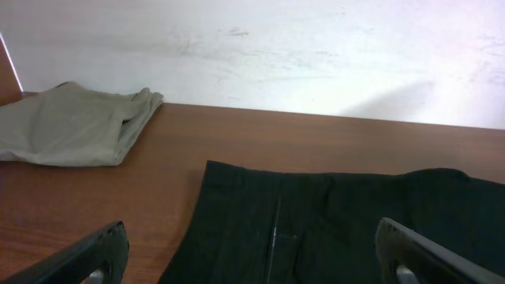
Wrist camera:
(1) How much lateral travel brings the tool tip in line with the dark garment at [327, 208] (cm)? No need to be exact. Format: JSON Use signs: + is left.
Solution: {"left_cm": -10}
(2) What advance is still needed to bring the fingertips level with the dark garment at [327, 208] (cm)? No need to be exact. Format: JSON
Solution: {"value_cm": 20}
